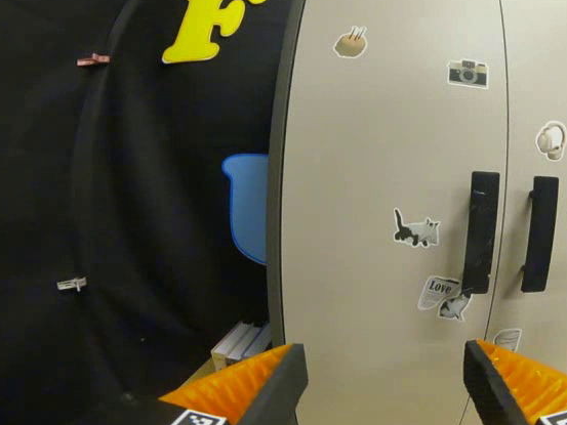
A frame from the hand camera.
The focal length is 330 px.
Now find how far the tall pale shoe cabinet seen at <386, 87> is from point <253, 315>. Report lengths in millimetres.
746 mm.

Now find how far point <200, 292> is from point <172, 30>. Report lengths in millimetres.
843 mm.

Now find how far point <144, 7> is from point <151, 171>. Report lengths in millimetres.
594 mm.

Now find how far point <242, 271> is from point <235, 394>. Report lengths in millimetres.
760 mm.

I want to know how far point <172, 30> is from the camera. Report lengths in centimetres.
79.5 cm.

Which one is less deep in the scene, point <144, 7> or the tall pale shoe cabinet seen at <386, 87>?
The tall pale shoe cabinet seen at <386, 87>.

